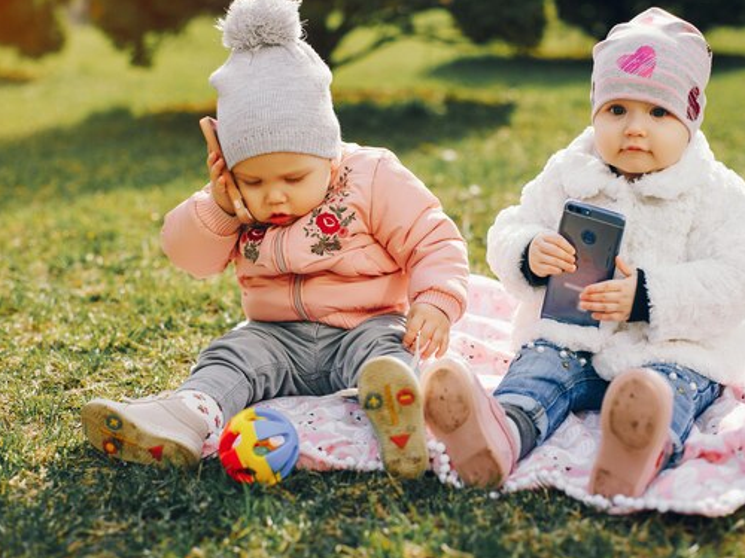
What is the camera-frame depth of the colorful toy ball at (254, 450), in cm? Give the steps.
Edge pixels: (217, 449), (299, 449)
Actual span parallel to the image plane ≈ 21.0 cm
Apparent span = 299 − 217 = 82 px
Focal length ≈ 890 px
Distance = focal length × actual span / apparent span = 890 × 21.0 / 82 = 227.9 cm
